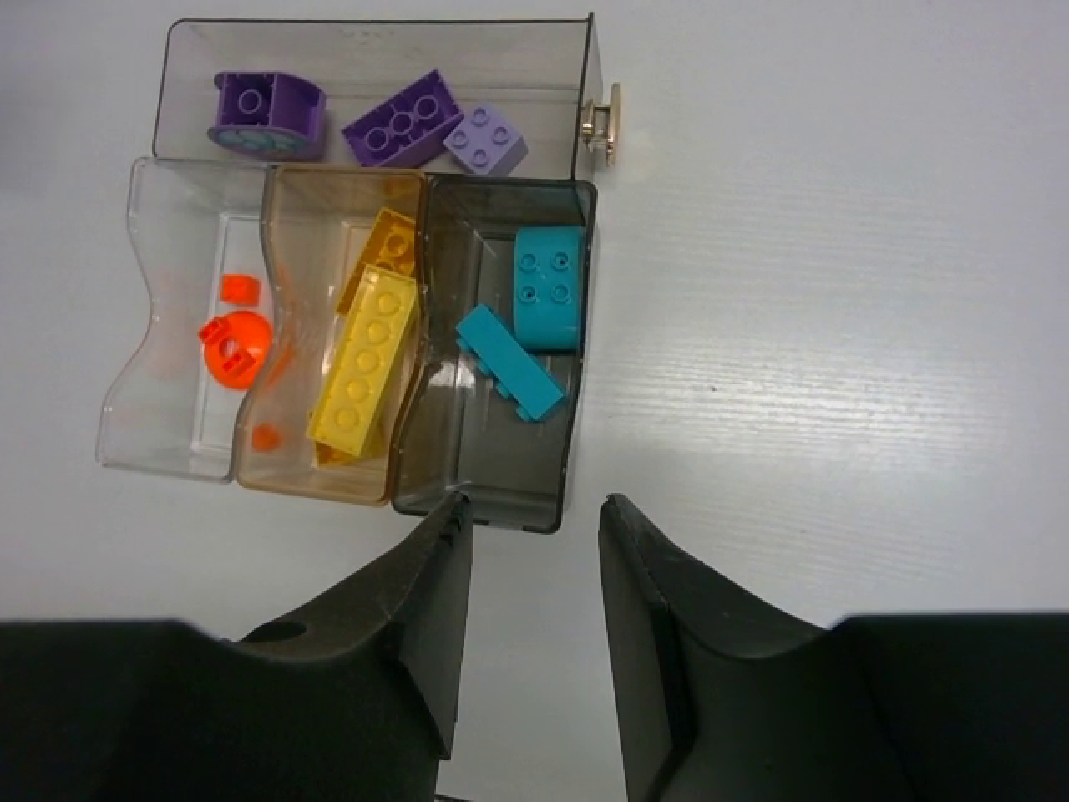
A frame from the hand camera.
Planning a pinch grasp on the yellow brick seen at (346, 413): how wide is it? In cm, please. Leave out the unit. 3.2
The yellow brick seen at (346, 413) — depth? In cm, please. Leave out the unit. 34.0
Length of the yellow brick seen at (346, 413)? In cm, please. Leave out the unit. 9.6
